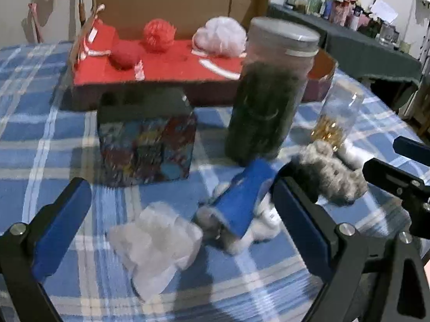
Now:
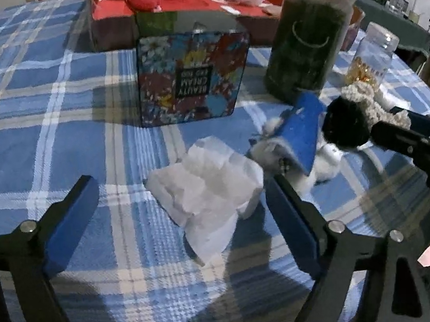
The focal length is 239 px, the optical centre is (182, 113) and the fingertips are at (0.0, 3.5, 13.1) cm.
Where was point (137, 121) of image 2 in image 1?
[105, 182]
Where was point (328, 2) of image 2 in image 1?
[279, 76]
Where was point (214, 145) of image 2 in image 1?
[163, 209]
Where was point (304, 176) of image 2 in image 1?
[238, 238]
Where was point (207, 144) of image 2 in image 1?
[157, 208]
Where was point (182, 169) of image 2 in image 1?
[135, 227]
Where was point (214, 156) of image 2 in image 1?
[161, 218]
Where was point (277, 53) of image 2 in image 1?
[234, 120]
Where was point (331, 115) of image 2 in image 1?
[280, 180]
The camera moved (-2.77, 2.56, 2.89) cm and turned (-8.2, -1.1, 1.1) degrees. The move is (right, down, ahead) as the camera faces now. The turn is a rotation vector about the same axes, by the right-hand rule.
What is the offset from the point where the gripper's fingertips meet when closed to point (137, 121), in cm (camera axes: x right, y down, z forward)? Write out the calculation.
In image 1: (105, 182)
Lens distortion: too large to triangulate
Depth ≈ 16.1 cm
Right of the camera = (x − centre x) × depth ÷ focal length = (137 − 182) × 16.1 ÷ 239 = -3.0 cm
Down from the camera = (y − centre y) × depth ÷ focal length = (121 − 113) × 16.1 ÷ 239 = 0.5 cm
From the fingertips = (right, down, depth) − fingertips = (-3.0, 0.5, 16.1) − (0.0, 3.5, 13.1) = (-3.0, -3.0, 3.0) cm
Would closing now pinch that exact spot? no
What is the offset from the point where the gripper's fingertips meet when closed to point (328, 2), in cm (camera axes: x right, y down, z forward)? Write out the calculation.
In image 1: (279, 76)
Lens distortion: too large to triangulate
Depth ≈ 12.9 cm
Right of the camera ≈ 10.1 cm
Down from the camera ≈ -7.7 cm
From the fingertips = (right, down, depth) − fingertips = (10.1, -7.7, 12.9) − (0.0, 3.5, 13.1) = (10.1, -11.2, -0.2) cm
Would closing now pinch that exact spot? no
